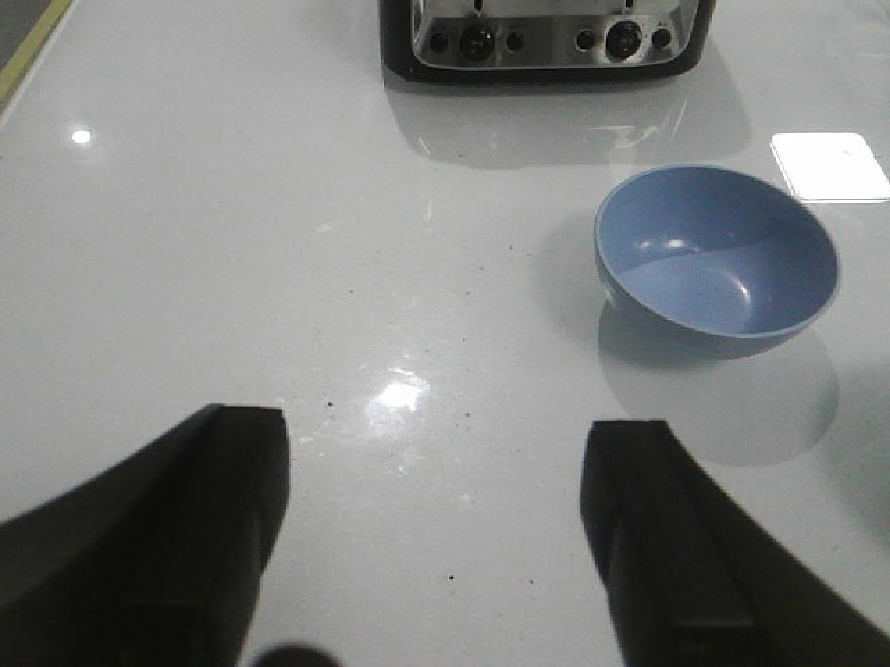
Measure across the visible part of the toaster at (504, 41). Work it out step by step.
Actual size ≈ 25.8 cm
Edges: (381, 41), (704, 41)
Apparent size = 704 − 381 = 323 px
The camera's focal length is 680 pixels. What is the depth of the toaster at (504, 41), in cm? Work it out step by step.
Distance from the camera = focal length × actual size ÷ apparent size = 680 × 25.8 ÷ 323 = 54.3 cm
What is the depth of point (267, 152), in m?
0.528
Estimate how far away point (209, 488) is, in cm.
9.1
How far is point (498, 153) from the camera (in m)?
0.527
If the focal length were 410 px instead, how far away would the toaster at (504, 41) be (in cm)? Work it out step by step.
Distance from the camera = focal length × actual size ÷ apparent size = 410 × 25.8 ÷ 323 = 32.7 cm
